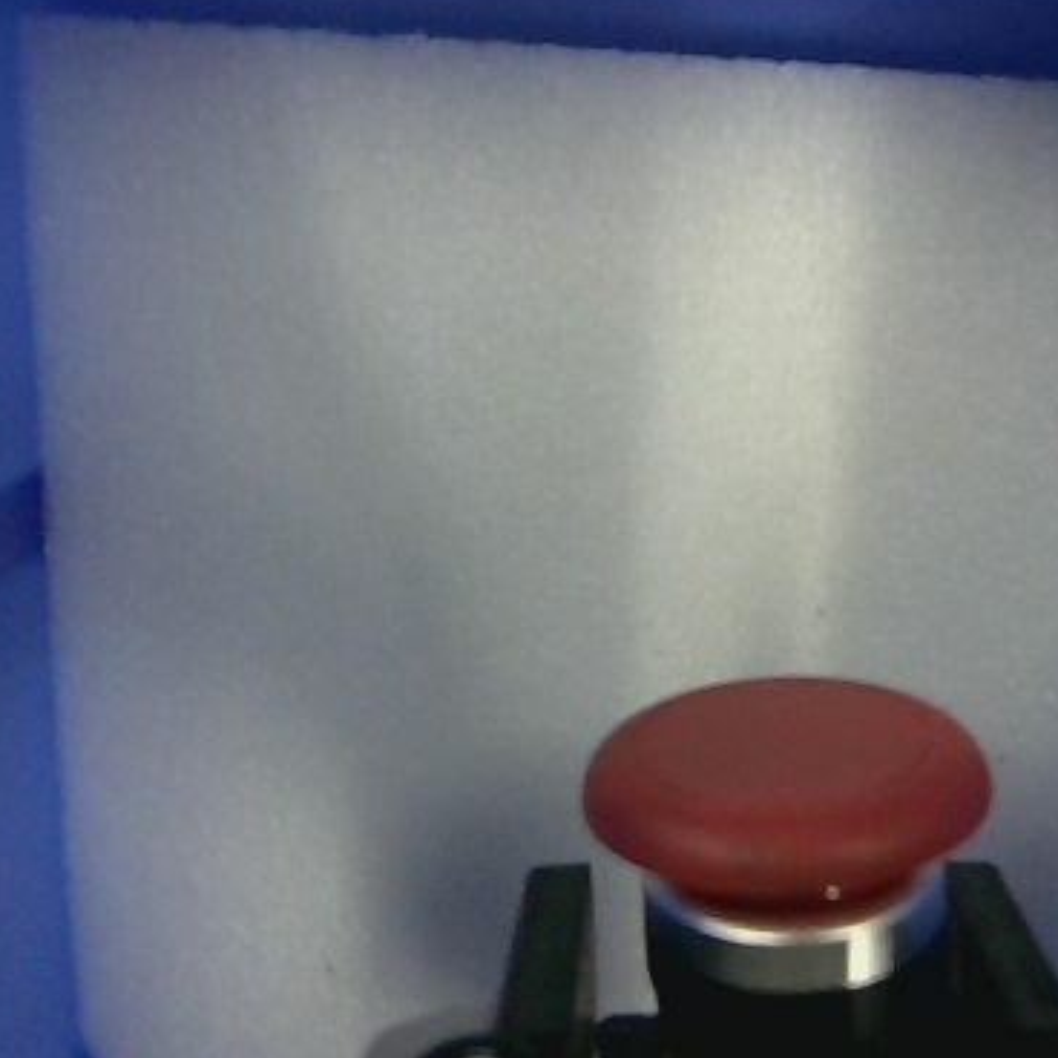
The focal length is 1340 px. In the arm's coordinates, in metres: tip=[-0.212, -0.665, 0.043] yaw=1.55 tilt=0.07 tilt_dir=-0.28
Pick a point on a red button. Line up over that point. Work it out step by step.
Red button: pixel (777, 794)
Going straight down, the gripper lands at: (762, 947)
Offset right in the image: about 0.000 m
Offset up in the image: about 0.029 m
Image right, in the arm's axes = (cos(yaw), sin(yaw)) = (cos(1.55), sin(1.55)) = (0.021, 1.000)
Image up, in the arm's axes = (-sin(yaw), cos(yaw)) = (-1.000, 0.021)
Move = offset right * image right + offset up * image up = 0.000 * (0.021, 1.000) + 0.029 * (-1.000, 0.021) = (-0.029, 0.001) m
Goal = tip + move = (-0.212, -0.665) + (-0.029, 0.001) = (-0.241, -0.664) m
Distance to move = sqrt((-0.029)^2 + 0.001^2) = 0.029 m
Lined up to begin with (within 0.02 m)? 0.029 >= 0.02, so no
